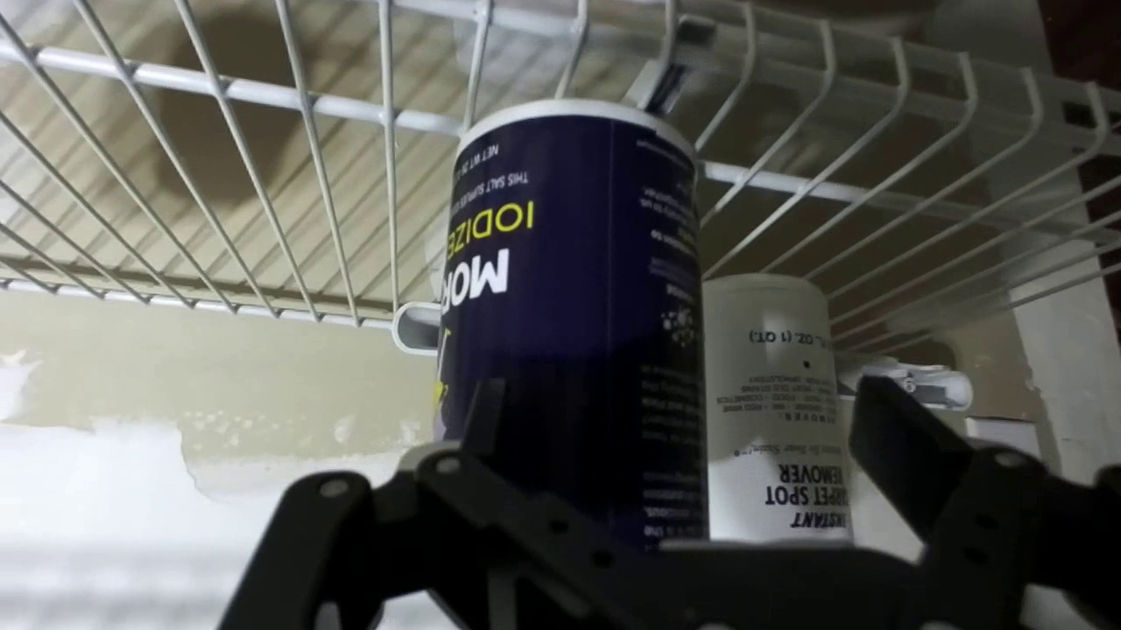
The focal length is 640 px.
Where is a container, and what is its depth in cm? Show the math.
Position in the image: (570, 307)
Endpoints: (442, 325), (700, 321)
Span in the image = √((700 - 442)² + (325 - 321)²) = 258 px
Physical span ≈ 7.4 cm
Depth = focal length · physical span / span in the image = 640 · 7.4 / 258 = 18.4 cm
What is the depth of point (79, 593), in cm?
37.4
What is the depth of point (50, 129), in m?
0.47
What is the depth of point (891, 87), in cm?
19.0
